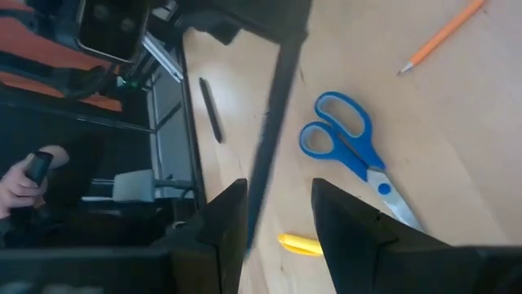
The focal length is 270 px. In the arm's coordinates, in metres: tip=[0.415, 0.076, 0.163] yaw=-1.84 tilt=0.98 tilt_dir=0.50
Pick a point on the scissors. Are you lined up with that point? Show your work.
Scissors: pixel (357, 156)
Where the gripper would land, going straight down: (416, 207)
Offset right in the image ≈ -0.043 m
Offset up in the image ≈ 0.050 m
Image right, in the arm's axes = (cos(yaw), sin(yaw)) = (cos(-1.84), sin(-1.84)) = (-0.266, -0.964)
Image up, in the arm's axes = (-sin(yaw), cos(yaw)) = (0.964, -0.266)
Move = offset right × image right + offset up × image up = -0.043 × (-0.266, -0.964) + 0.050 × (0.964, -0.266) = (0.060, 0.028) m
Target = tip + move = (0.415, 0.076) + (0.060, 0.028) = (0.475, 0.104) m
Length of the move = √(0.060² + 0.028²) = 0.066 m
Lined up (within 0.02 m)? 0.066 ≥ 0.02, so no
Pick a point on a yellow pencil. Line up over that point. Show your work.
Yellow pencil: pixel (453, 24)
Where the gripper would land, going straight down: (416, 207)
Offset right in the image ≈ 0.053 m
Offset up in the image ≈ 0.147 m
Image right, in the arm's axes = (cos(yaw), sin(yaw)) = (cos(-1.84), sin(-1.84)) = (-0.266, -0.964)
Image up, in the arm's axes = (-sin(yaw), cos(yaw)) = (0.964, -0.266)
Move = offset right × image right + offset up × image up = 0.053 × (-0.266, -0.964) + 0.147 × (0.964, -0.266) = (0.128, -0.090) m
Target = tip + move = (0.415, 0.076) + (0.128, -0.090) = (0.543, -0.014) m
Length of the move = √(0.128² + (-0.090)²) = 0.156 m
Lined up already (within 0.02 m)? 0.156 ≥ 0.02, so no
